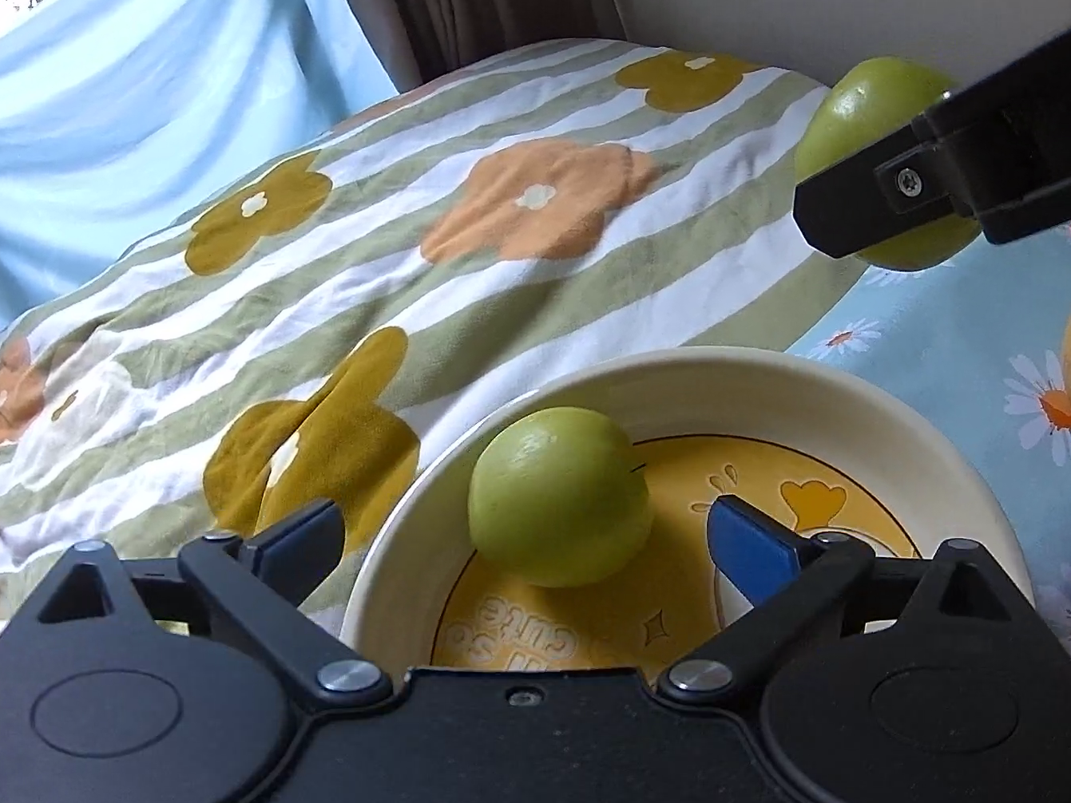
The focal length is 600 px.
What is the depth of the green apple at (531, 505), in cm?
16.6
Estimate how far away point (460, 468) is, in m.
0.193
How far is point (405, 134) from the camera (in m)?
0.880
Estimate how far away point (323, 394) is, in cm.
53.9
